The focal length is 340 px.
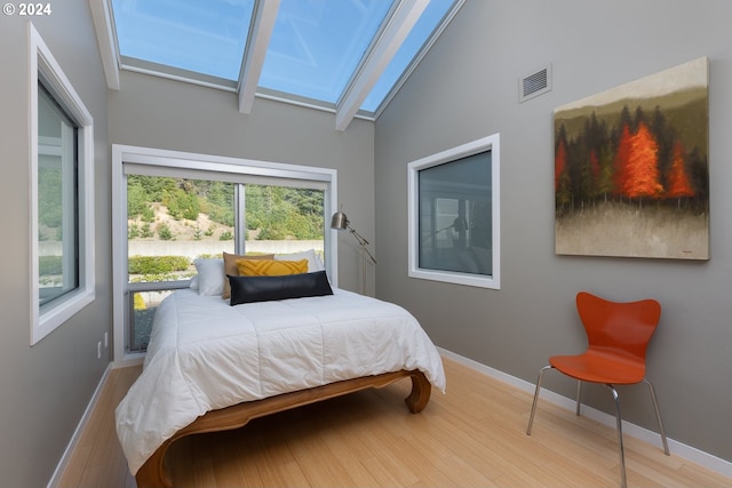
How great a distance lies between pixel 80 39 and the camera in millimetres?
2176

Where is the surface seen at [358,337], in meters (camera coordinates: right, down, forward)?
(-0.04, 0.56, 2.02)

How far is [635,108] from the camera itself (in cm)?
197

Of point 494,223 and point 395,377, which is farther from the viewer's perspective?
point 494,223

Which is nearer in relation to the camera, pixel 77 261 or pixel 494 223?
pixel 77 261

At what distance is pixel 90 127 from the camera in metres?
2.42

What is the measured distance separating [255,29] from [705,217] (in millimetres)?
3275

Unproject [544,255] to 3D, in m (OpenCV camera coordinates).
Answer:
(1.32, 0.08, 2.50)

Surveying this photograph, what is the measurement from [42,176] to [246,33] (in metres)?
2.08

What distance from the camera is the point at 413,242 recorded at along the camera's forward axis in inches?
151

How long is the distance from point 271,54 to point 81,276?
250 centimetres

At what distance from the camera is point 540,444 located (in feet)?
6.31

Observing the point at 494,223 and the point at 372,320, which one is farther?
the point at 494,223

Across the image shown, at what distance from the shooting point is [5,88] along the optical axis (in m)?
1.21

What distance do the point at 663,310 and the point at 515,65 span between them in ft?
6.52

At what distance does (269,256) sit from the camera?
3.27 m

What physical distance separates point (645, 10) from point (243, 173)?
11.3 feet

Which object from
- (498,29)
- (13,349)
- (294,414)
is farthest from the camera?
(498,29)

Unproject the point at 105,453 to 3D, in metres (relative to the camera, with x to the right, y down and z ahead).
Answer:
(-1.41, 1.14, 1.85)

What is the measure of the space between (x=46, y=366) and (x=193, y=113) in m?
2.69

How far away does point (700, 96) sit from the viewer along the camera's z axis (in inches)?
67.7

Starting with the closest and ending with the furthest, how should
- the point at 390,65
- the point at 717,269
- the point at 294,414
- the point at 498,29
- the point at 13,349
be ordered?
the point at 13,349 → the point at 717,269 → the point at 294,414 → the point at 498,29 → the point at 390,65

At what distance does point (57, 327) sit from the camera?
1.69 metres
